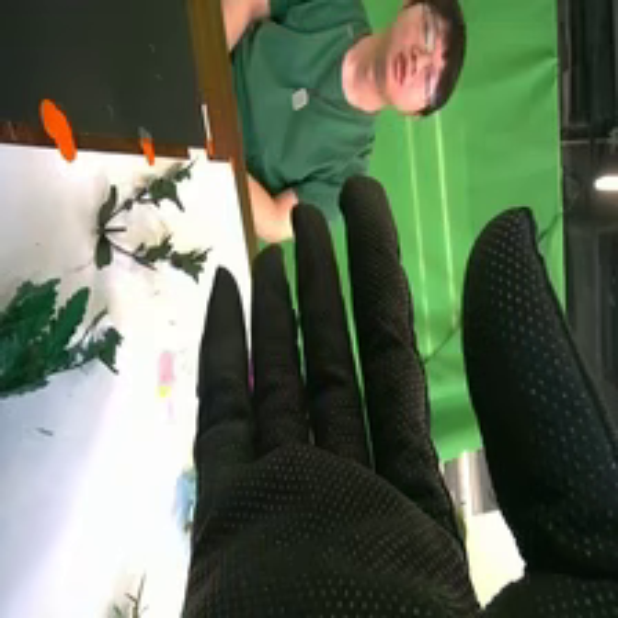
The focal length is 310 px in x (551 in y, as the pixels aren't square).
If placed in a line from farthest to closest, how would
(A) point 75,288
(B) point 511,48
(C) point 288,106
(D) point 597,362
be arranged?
1. (D) point 597,362
2. (B) point 511,48
3. (C) point 288,106
4. (A) point 75,288

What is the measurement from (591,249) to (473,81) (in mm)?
1822

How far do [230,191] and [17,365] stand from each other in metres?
0.31

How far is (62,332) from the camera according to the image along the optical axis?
171mm

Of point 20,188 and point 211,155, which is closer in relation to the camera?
point 20,188

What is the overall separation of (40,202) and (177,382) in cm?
12.6

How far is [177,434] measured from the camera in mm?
265

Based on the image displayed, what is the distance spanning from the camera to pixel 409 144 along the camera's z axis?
1348 mm

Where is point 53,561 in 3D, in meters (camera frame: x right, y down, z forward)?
(-0.131, 0.073, 0.157)

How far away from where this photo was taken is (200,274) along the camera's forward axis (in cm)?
32.8

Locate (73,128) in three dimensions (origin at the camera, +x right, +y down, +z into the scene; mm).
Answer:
(-155, -65, 200)

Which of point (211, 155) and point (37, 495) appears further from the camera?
point (211, 155)

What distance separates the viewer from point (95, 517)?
0.596ft

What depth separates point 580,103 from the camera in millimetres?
2402

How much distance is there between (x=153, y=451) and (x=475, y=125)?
143.5 centimetres

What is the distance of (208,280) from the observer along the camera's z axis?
0.35m

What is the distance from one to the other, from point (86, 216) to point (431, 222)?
137.9 cm

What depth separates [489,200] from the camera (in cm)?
134.7

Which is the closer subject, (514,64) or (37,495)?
(37,495)

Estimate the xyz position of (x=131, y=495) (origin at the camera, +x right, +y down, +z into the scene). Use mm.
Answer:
(-122, 71, 209)

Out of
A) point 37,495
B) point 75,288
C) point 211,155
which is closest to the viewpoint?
point 37,495

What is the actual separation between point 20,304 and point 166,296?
12.0cm

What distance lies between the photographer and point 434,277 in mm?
1422
